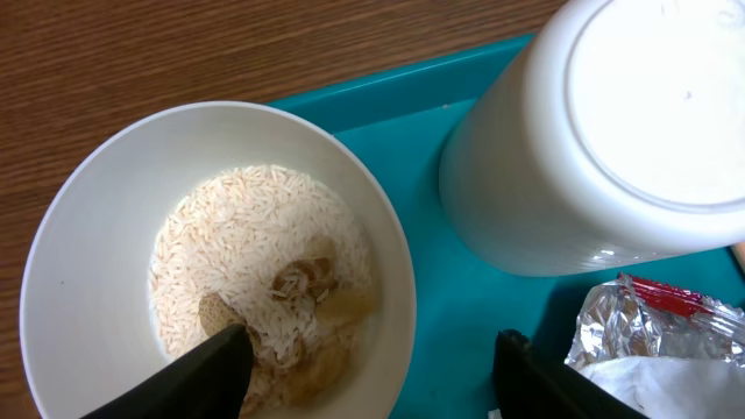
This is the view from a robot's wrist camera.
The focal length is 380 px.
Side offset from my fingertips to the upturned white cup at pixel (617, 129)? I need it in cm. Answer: right by 4.5 cm
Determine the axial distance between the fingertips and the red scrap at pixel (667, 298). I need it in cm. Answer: 3.9 cm
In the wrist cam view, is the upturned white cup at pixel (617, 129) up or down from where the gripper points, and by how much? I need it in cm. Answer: up by 5.6 cm
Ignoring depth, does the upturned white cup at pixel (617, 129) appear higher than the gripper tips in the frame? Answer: yes
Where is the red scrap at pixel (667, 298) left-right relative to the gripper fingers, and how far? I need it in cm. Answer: right by 10.9 cm
